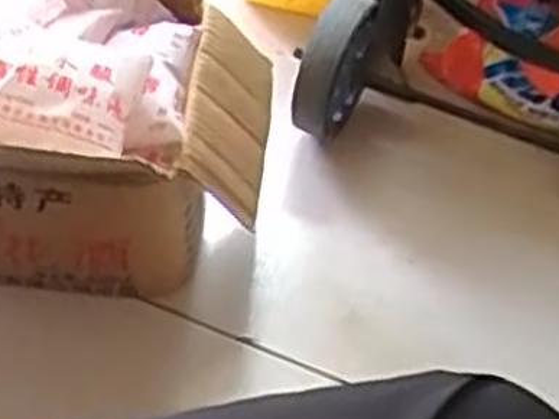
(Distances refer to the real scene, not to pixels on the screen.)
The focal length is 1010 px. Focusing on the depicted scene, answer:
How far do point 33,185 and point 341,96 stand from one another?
0.33 metres

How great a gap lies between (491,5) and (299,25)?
0.688ft

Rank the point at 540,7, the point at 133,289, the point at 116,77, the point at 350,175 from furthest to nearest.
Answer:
the point at 350,175, the point at 540,7, the point at 133,289, the point at 116,77

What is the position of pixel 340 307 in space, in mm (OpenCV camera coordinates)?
(51, 83, 890)

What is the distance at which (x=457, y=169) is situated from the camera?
974 mm

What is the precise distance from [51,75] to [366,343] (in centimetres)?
36.2

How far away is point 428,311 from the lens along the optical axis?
88.0 cm

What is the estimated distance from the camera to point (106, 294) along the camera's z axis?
85.1 centimetres

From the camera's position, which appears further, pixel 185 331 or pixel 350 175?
pixel 350 175

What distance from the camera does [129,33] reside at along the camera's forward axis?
0.78 meters

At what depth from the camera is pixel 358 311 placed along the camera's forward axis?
2.909ft

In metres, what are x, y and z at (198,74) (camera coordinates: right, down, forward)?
(-0.064, -0.108, 0.804)

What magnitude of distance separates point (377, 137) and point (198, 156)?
29.0 cm

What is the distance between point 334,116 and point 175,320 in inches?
9.59

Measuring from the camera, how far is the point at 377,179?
40.54 inches

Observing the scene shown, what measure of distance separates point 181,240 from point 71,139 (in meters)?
0.15

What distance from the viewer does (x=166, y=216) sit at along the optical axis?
756 mm

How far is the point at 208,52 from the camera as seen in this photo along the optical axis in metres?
0.83

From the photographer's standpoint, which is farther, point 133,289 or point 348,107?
point 348,107

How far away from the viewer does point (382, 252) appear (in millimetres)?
907

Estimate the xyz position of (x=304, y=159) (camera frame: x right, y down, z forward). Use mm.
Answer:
(22, -47, 957)

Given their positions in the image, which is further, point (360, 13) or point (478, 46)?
point (478, 46)

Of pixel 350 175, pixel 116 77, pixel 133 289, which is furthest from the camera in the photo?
pixel 350 175
